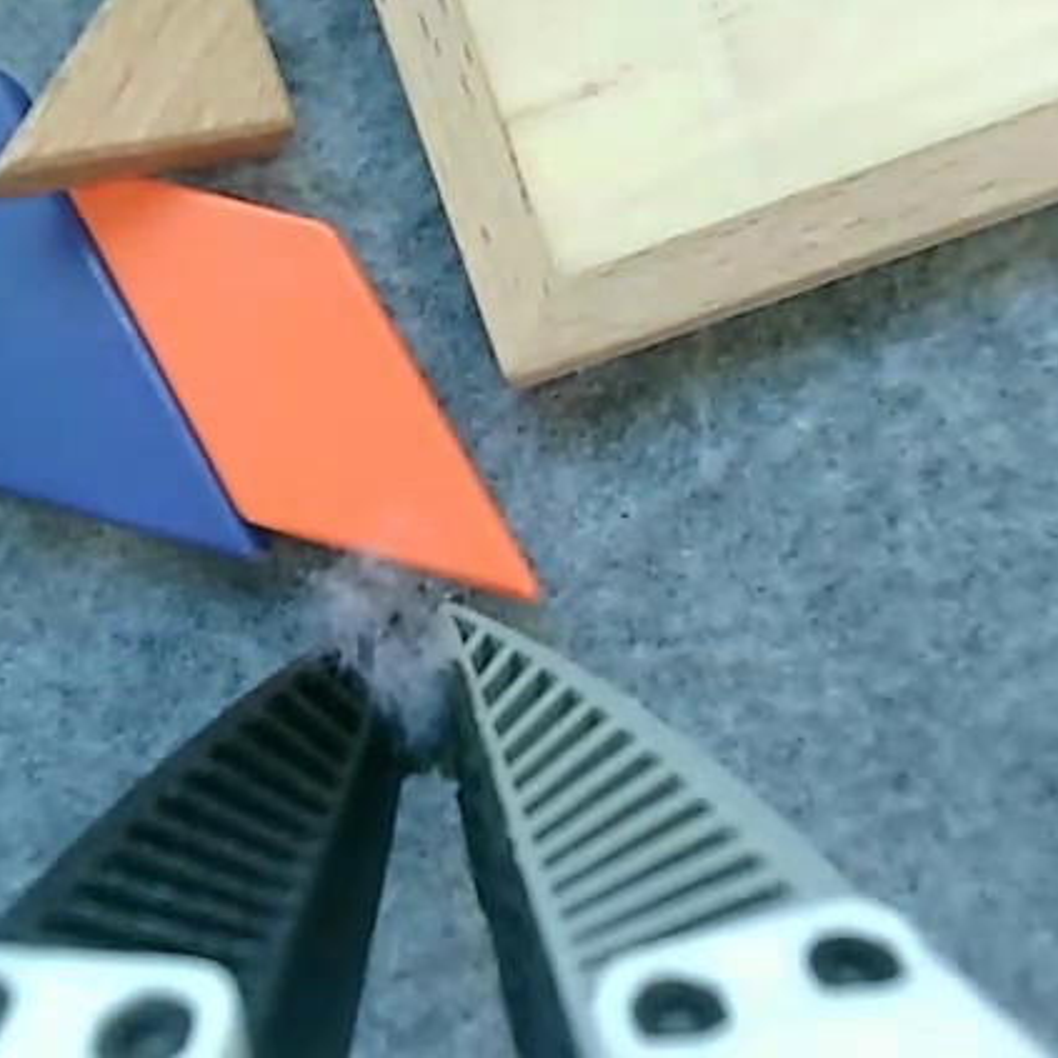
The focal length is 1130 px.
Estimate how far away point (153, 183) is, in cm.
12.9
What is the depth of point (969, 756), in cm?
12.7
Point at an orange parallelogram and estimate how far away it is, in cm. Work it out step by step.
Position in the image: (328, 438)
Endpoints: (207, 450), (400, 340)
Apparent size = sqrt((400 - 207)^2 + (450 - 340)^2) = 222 px
Real size ≈ 2.5 cm
Distance from the camera = focal length * real size / apparent size = 1130 * 2.5 / 222 = 12.7 cm
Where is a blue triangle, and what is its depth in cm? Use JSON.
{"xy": [28, 388], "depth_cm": 12.9}
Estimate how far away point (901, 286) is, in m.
0.13
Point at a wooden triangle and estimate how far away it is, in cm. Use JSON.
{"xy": [166, 83], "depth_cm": 12.6}
